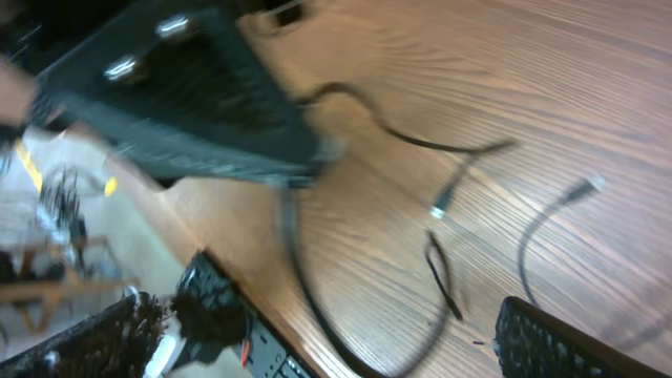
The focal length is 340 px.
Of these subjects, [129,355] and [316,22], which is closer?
[129,355]

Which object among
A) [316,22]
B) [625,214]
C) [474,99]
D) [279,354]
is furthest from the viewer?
[316,22]

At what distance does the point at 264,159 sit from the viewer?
3.83 inches

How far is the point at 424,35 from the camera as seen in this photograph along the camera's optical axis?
0.503 m

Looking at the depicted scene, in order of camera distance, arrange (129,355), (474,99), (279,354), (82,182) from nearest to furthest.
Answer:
(129,355)
(474,99)
(279,354)
(82,182)

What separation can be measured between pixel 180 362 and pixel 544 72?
0.577 metres

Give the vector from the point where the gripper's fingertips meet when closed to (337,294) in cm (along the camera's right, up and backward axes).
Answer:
(0.7, -12.2, -40.6)

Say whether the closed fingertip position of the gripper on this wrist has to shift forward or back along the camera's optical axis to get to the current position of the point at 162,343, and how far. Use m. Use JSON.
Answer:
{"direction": "forward", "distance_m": 0.288}

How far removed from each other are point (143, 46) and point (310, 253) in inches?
17.60

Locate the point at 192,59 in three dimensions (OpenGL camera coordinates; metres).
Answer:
(-0.048, 0.044, -0.117)

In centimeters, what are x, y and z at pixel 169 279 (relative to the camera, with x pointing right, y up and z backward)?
(-91.1, -51.4, -188.9)

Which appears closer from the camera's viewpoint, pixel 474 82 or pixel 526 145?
pixel 526 145

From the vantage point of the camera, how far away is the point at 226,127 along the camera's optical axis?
10.1 cm

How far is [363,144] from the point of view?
0.519 m

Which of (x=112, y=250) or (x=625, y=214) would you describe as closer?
(x=625, y=214)

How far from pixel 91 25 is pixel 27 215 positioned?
351.2cm

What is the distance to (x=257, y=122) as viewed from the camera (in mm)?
105

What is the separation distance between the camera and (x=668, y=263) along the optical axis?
346 mm

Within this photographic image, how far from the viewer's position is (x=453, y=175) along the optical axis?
0.454 meters

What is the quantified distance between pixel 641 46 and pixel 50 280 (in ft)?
7.943

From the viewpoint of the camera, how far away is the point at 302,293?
526mm

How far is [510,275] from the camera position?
40.7cm

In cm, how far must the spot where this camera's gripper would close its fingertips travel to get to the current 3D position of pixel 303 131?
5.2

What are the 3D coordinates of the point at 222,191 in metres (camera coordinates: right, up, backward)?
(-0.206, -0.008, -0.633)

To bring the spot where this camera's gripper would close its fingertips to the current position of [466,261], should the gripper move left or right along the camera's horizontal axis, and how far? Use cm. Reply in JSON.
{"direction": "right", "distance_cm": 17.0}

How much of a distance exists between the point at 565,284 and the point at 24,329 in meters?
2.569

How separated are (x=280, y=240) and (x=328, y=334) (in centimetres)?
16.1
